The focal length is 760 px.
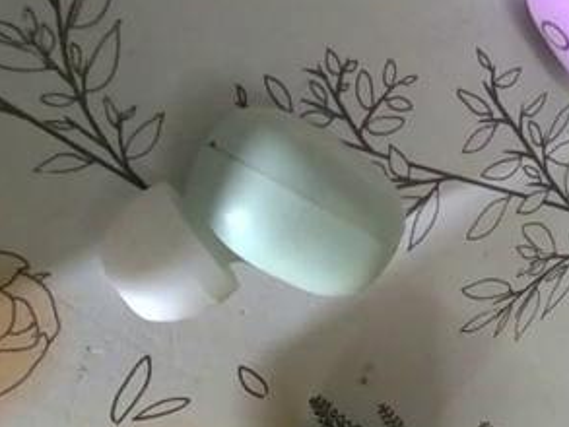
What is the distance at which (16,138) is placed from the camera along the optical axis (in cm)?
6.8

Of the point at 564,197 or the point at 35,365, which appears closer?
the point at 35,365

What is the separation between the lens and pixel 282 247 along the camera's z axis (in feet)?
0.219

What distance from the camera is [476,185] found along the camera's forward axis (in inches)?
3.56

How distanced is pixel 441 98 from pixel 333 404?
0.039 m

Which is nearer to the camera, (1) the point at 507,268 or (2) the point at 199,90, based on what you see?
(2) the point at 199,90

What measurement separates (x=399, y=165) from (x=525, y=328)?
0.112 ft

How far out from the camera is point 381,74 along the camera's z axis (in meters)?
0.080

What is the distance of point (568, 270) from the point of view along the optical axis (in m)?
0.102

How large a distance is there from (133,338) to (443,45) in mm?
45

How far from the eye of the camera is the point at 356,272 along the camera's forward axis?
7.2 cm

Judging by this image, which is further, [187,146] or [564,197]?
[564,197]

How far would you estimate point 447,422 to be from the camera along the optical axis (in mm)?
102

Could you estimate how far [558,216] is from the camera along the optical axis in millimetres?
98

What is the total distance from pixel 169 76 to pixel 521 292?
5.6 cm

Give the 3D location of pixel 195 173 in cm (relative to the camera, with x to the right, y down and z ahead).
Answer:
(-0.8, -0.4, 7.0)

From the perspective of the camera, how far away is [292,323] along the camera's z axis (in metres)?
0.086

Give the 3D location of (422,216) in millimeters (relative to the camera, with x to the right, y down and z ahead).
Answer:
(16, 0, 89)

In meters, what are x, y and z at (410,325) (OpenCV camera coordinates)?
(0.016, 0.014, 0.093)

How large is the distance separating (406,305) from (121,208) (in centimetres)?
3.7
